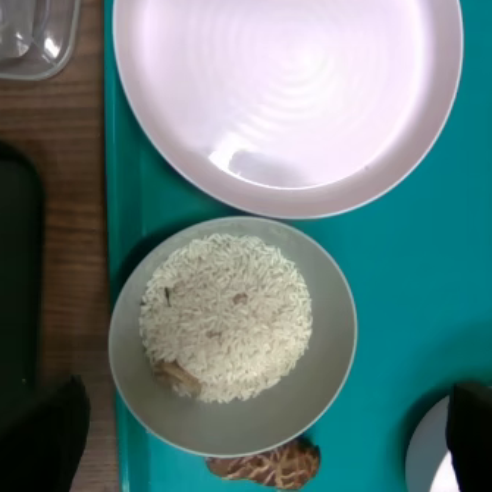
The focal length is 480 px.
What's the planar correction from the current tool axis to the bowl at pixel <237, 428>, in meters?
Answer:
The in-plane displacement from the gripper axis to the bowl at pixel <237, 428> amounts to 0.017 m left and 0.136 m down.
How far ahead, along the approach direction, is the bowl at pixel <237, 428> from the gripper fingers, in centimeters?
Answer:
11.1 cm or so.
